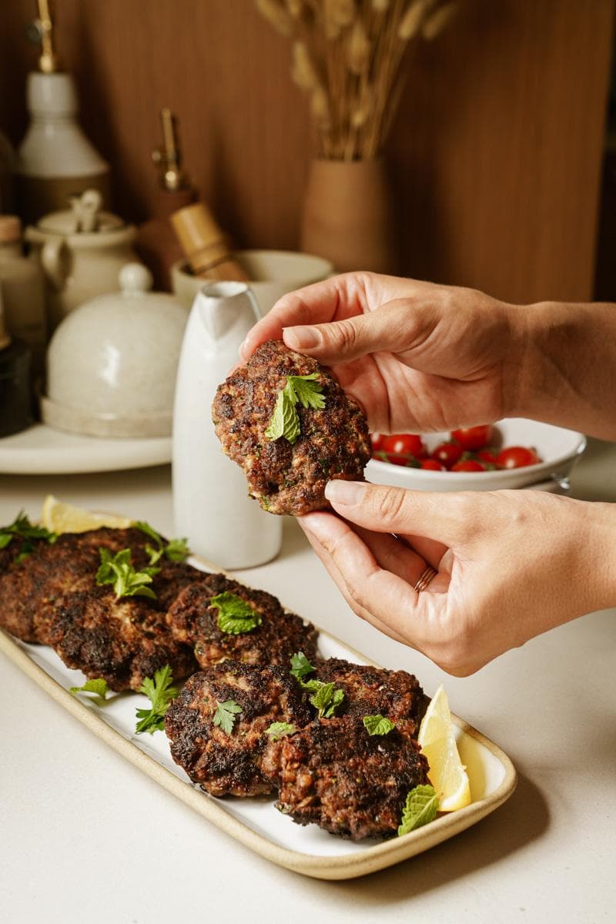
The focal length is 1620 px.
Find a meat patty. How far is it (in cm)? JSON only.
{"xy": [281, 456], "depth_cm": 91.1}
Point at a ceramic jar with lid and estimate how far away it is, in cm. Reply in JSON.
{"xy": [116, 363], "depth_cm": 120.4}
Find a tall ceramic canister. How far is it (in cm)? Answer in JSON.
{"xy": [198, 440], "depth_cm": 109.2}
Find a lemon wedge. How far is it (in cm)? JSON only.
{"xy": [443, 754], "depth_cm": 85.6}
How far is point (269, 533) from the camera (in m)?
1.119
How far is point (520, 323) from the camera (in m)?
1.032
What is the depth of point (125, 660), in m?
0.942
